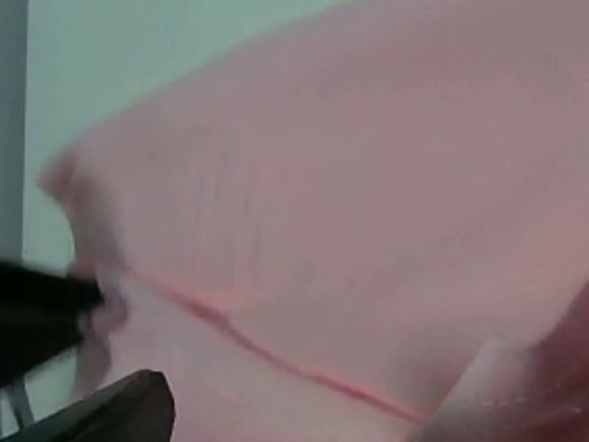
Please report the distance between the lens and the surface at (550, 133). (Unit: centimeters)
Depth: 15.8 centimeters.
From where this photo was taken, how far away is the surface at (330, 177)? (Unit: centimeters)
The depth is 23.5 centimeters.
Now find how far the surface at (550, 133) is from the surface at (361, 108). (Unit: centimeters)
Somewhere around 7.2 centimeters.
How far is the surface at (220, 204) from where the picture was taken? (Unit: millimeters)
Roughly 302 millimeters.
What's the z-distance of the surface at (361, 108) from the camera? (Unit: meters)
Depth: 0.220 meters.
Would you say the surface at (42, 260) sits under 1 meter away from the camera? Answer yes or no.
Yes.
